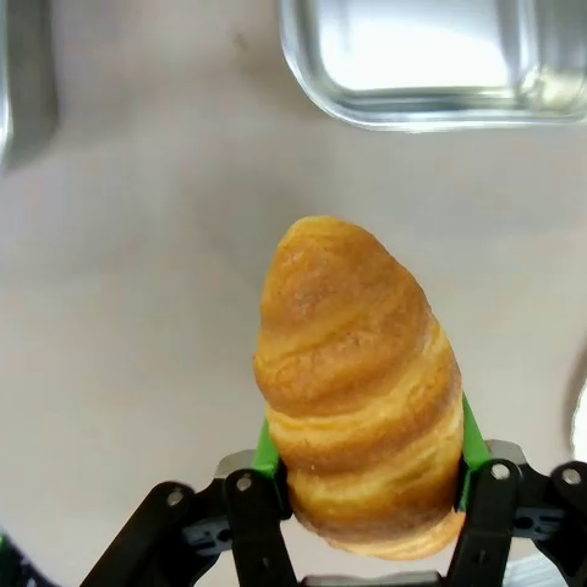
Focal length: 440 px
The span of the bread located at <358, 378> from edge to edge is 5.1 centimeters.
